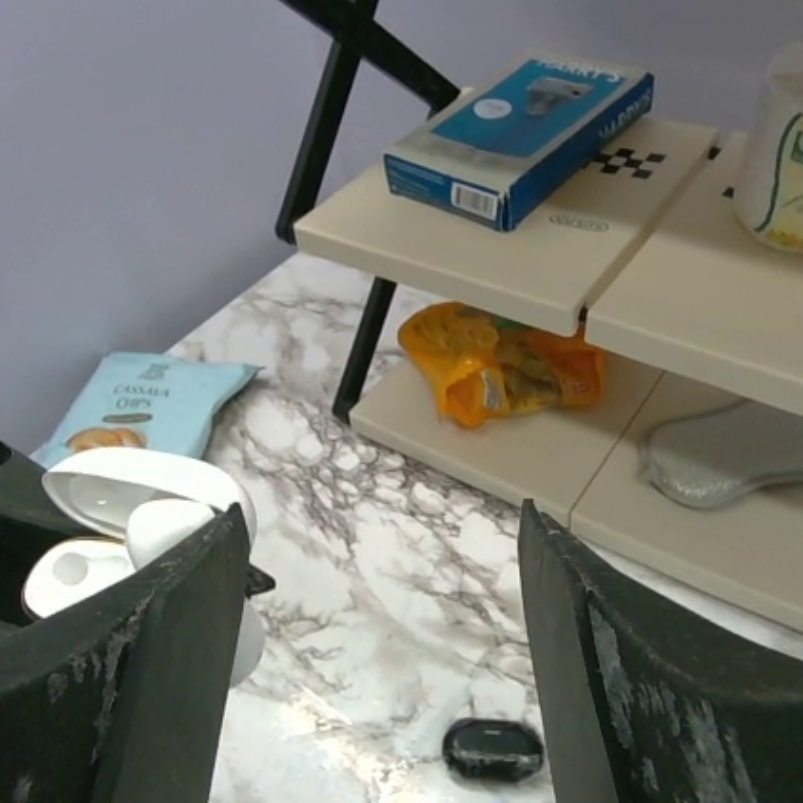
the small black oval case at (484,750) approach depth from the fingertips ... 7.3 centimetres
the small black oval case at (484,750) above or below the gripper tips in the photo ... Below
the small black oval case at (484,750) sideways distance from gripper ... Right by 5.5 centimetres
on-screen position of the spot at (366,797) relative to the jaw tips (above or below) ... Below
